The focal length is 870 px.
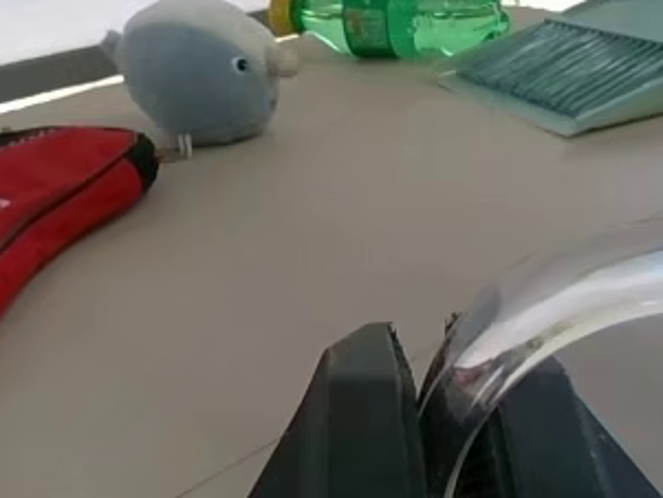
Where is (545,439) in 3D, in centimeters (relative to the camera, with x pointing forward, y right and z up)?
(7.0, 1.7, -1.6)

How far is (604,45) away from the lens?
18.47 inches

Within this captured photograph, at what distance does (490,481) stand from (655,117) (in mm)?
394

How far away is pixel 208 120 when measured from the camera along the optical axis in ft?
1.385

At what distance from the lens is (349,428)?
0.072 metres

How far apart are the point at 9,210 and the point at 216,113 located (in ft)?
0.428

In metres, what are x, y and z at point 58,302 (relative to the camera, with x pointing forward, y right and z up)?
(0.291, -0.091, -0.018)

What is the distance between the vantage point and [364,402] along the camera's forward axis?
0.243 ft

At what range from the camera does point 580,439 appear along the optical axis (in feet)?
0.230

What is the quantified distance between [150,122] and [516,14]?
319mm

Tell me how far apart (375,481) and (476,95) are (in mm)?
423

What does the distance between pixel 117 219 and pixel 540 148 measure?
187mm

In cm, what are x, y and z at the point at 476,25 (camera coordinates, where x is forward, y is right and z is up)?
(55.1, 9.1, 14.0)

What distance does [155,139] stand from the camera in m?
0.435

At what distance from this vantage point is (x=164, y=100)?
0.419 metres

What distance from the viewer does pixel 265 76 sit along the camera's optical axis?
0.425 meters

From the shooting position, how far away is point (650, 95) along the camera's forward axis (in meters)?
0.420
